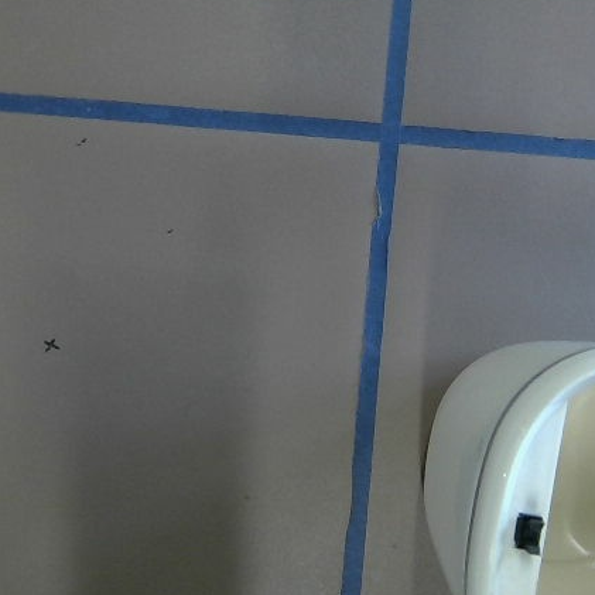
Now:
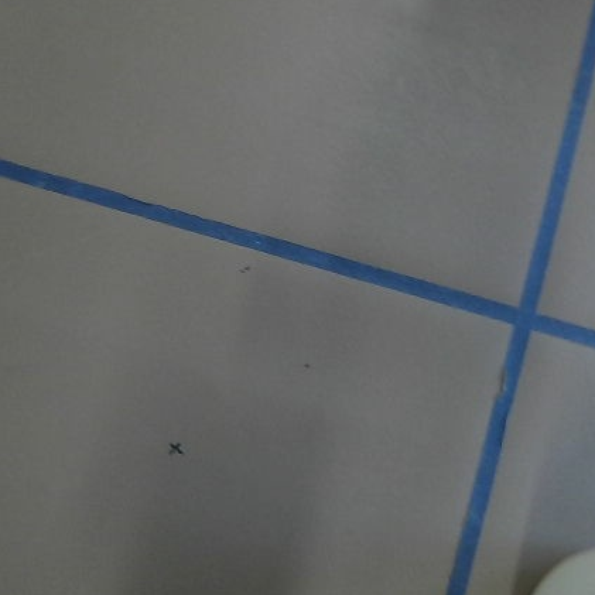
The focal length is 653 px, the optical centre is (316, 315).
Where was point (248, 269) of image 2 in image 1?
[85, 140]
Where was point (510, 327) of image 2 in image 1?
[377, 145]
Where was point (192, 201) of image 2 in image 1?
[8, 78]
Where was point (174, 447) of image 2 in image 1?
[49, 344]
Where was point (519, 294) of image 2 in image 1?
[381, 108]
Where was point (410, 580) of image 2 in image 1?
[319, 422]
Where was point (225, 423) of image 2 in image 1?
[98, 307]
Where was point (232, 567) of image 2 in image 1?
[138, 447]
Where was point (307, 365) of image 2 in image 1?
[170, 230]
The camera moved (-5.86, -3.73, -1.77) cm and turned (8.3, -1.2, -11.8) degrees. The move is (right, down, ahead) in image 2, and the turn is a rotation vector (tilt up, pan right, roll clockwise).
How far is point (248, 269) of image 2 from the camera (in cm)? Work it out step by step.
Same point in image 1: (85, 140)
Lens distortion: small
With the camera's turn undone = (85, 140) rotated by (-8.3, 1.2, 11.8) degrees = (137, 198)
Disparity in x = 137 - 248 = -111 px
Pixels from centre = 137 - 316 = -179 px
Depth = (focal length × move right - pixels from centre × move ahead) / disparity = (653 × (-5.86) - (-179) × (-1.77)) / (-111) = (-3826.58 - 316.83) / (-111) = -4143.41 / (-111) = 37.3 cm
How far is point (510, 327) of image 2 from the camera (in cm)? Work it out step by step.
Same point in image 1: (377, 145)
Lens distortion: small
With the camera's turn undone = (377, 145) rotated by (-8.3, 1.2, 11.8) degrees = (412, 259)
Disparity in x = 412 - 510 = -98 px
Pixels from centre = 412 - 316 = 96 px
Depth = (focal length × move right - pixels from centre × move ahead) / disparity = (653 × (-5.86) - 96 × (-1.77)) / (-98) = (-3826.58 - (-169.92)) / (-98) = -3656.66 / (-98) = 37.3 cm
